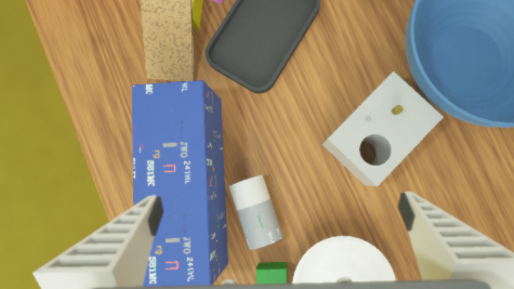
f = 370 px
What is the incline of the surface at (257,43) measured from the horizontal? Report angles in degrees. 0
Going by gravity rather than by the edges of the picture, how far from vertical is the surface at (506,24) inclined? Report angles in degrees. 46
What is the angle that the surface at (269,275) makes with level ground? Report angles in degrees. 1
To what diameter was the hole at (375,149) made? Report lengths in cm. 3
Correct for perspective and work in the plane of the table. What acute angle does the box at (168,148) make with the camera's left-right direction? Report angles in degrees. 87
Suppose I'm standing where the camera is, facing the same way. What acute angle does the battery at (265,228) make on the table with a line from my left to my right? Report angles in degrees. 72
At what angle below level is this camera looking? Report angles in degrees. 82
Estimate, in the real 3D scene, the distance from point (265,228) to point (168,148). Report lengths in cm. 11
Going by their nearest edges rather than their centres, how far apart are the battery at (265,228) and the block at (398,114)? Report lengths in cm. 7
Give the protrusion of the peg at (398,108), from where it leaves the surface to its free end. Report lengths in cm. 1
